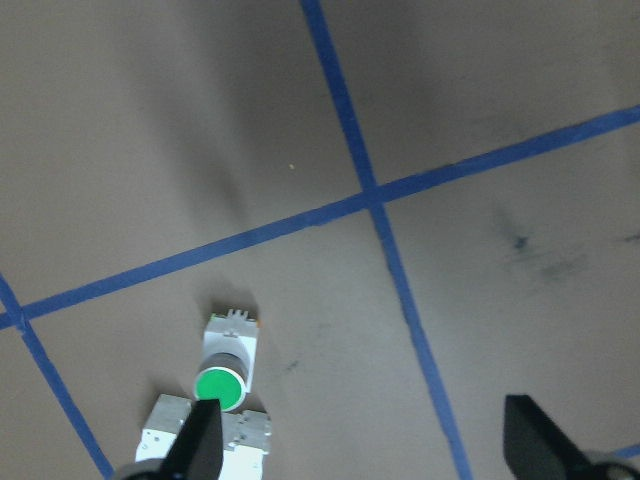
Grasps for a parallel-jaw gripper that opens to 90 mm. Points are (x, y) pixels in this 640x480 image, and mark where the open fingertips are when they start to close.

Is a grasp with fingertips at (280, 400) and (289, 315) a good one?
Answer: No

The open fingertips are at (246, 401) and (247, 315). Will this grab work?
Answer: Yes

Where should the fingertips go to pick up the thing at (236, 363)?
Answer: [[185, 339], [274, 368]]

